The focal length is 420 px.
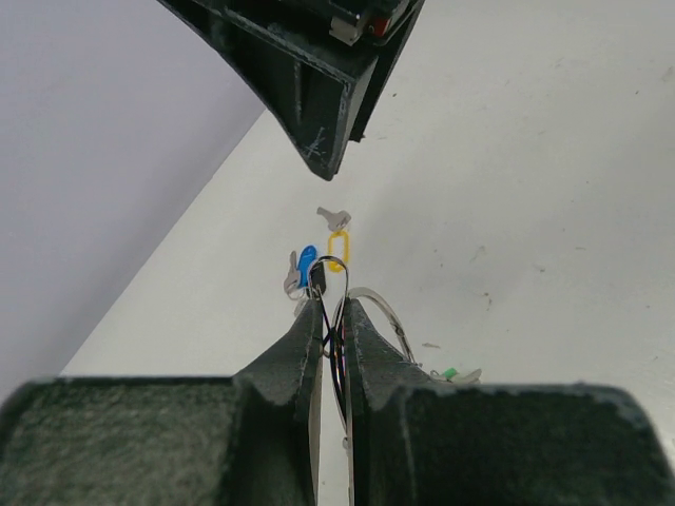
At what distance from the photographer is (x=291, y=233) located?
0.471m

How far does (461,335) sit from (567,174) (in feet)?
0.515

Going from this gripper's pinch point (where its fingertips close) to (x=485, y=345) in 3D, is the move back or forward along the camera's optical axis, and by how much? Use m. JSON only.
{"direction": "forward", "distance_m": 0.142}

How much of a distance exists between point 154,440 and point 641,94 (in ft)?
1.389

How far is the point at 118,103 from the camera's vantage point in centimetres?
56.0

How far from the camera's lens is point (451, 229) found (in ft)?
1.178

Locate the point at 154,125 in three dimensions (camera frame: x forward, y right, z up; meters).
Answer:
(0.600, -0.268, 0.192)

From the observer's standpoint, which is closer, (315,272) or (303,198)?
(315,272)

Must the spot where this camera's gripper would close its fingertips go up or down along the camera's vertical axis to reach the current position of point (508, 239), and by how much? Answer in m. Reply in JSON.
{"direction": "up", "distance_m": 0.032}

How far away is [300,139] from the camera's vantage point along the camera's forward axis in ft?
0.651

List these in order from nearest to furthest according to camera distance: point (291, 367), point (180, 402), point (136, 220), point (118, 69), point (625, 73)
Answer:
point (180, 402)
point (291, 367)
point (625, 73)
point (118, 69)
point (136, 220)

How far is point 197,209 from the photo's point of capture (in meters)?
0.619

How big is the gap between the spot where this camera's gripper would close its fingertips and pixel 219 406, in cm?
11.0

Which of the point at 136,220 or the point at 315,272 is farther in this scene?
the point at 136,220

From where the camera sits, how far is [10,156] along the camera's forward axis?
1.626ft

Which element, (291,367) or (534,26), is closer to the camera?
(291,367)

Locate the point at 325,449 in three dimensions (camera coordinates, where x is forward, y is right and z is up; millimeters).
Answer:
(312, -10, -146)

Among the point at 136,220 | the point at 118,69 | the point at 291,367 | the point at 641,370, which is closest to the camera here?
the point at 291,367

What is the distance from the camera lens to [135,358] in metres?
0.500

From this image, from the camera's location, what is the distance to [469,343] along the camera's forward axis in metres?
0.298

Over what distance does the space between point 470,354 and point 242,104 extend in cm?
56.7

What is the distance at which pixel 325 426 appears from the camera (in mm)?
322

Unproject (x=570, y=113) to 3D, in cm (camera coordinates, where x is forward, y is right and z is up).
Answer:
(35.9, 20.3, 12.6)

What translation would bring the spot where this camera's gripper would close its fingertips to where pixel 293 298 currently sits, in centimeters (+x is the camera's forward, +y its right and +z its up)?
(26.4, -4.4, -2.4)

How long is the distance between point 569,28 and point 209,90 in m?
0.490

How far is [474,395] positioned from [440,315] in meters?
0.297

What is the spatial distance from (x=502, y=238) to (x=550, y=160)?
0.082 metres
